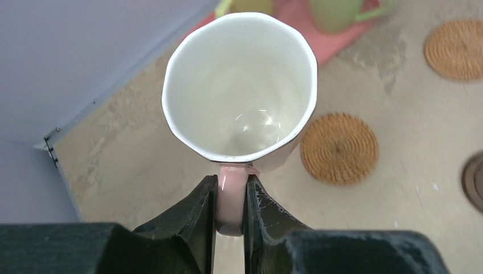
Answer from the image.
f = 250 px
Depth estimate for the tan coaster at x=339, y=146, please. (Unit: centimetres) Answer: 35.6 centimetres
In the real world, how wide is the tan coaster at x=339, y=146? (Unit: centimetres) Answer: 10.7 centimetres
What is the true 3D distance from the green cup at x=336, y=13 to the pink tray at x=292, y=13? (Unit: centimetres) Answer: 10.5 centimetres
